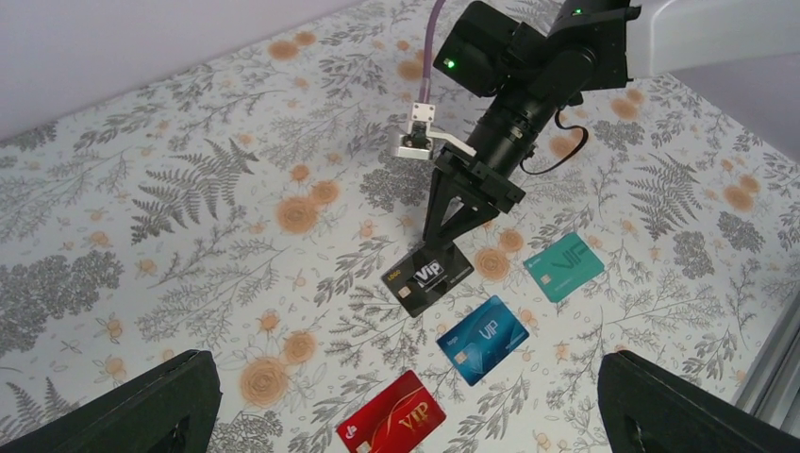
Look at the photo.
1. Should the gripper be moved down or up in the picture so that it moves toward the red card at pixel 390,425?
down
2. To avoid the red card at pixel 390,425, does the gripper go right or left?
right
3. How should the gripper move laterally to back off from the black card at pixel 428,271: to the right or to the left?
left
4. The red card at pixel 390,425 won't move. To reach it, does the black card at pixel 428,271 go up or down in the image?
down
